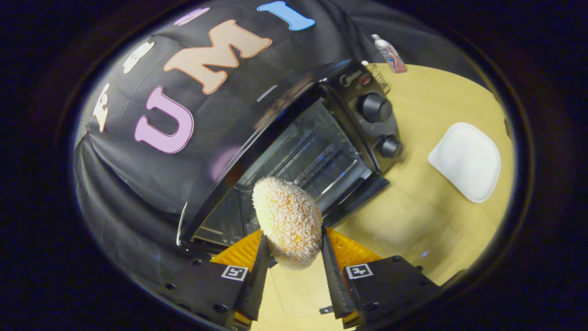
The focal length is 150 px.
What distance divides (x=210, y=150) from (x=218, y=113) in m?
0.19

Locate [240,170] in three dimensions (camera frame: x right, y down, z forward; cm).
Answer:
(-5.2, -0.1, 12.9)

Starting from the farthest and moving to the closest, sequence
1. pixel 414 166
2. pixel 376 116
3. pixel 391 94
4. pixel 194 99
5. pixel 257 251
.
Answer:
1. pixel 194 99
2. pixel 391 94
3. pixel 414 166
4. pixel 376 116
5. pixel 257 251

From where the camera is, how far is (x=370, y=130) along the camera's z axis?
147mm

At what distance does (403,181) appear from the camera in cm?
19.3

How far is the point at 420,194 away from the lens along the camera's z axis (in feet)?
0.53

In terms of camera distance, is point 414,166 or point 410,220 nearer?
point 410,220

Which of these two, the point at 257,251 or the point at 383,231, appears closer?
the point at 257,251

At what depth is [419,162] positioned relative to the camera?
18.7cm

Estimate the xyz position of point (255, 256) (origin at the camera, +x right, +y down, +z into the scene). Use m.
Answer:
(-0.029, 0.066, 0.084)

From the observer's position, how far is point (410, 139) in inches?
8.46

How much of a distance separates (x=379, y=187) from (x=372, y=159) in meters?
0.05

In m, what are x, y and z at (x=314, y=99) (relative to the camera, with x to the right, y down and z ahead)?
(0.014, -0.071, 0.115)

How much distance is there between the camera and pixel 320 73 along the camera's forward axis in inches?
4.48

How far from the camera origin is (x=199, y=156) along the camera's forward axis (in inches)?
21.93

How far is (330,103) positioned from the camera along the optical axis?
12.2 cm

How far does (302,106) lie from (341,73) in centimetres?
5.2

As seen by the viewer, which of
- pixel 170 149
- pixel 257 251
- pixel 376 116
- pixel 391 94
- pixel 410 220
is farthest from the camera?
pixel 170 149

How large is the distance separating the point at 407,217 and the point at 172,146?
0.80 metres

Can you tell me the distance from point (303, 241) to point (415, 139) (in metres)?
0.27

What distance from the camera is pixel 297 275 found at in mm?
210

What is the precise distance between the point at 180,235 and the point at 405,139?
1.353 feet
